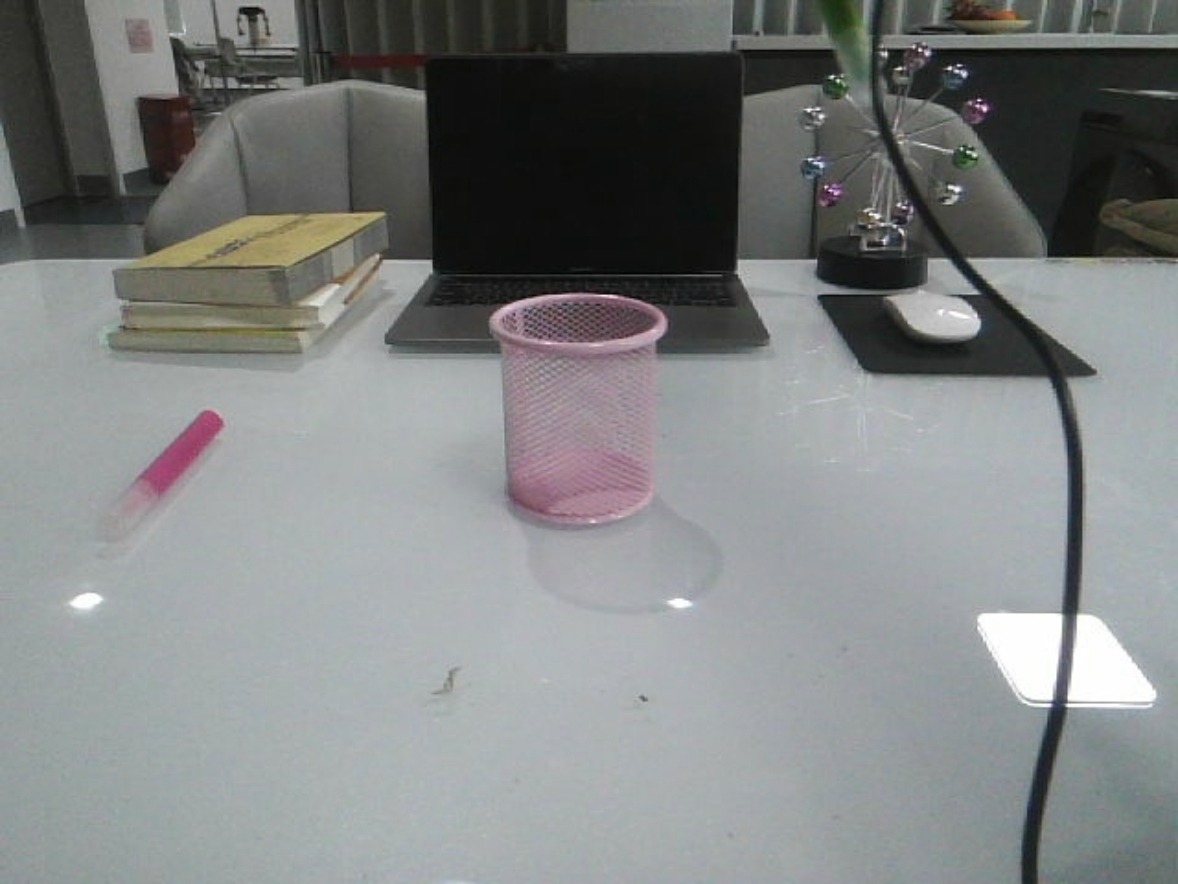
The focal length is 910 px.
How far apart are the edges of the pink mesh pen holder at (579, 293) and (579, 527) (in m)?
0.13
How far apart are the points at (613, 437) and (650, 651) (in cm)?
11.4
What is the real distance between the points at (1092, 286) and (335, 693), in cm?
83.7
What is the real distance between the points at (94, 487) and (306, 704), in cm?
24.7
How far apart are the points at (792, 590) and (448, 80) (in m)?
0.65
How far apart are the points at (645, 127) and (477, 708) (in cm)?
66.2
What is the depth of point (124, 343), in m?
0.71
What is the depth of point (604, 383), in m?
0.43
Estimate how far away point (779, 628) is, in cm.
38.8
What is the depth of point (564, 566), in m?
0.44
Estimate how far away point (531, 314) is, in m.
0.49
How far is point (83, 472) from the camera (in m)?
0.53
